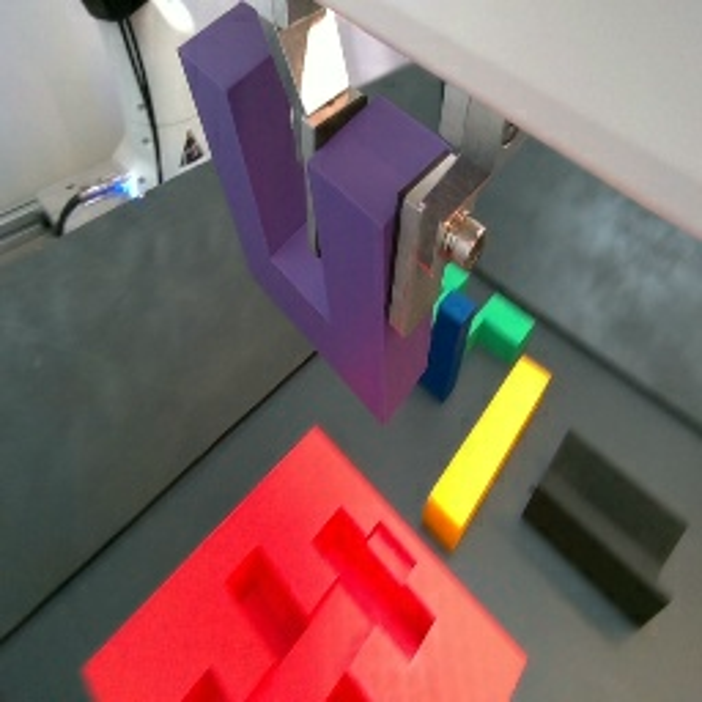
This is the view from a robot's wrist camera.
depth from camera for the spot at pixel (x=590, y=623)
A. 22 cm
B. 39 cm
Answer: B
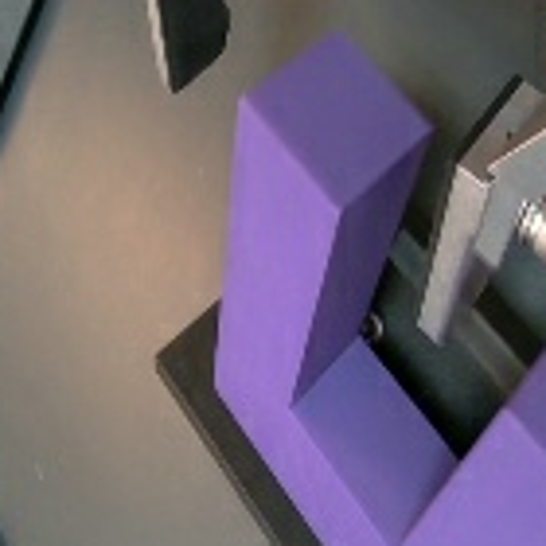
depth from camera for the spot at pixel (x=505, y=317)
A. 36 cm
B. 75 cm
C. 17 cm
Answer: C
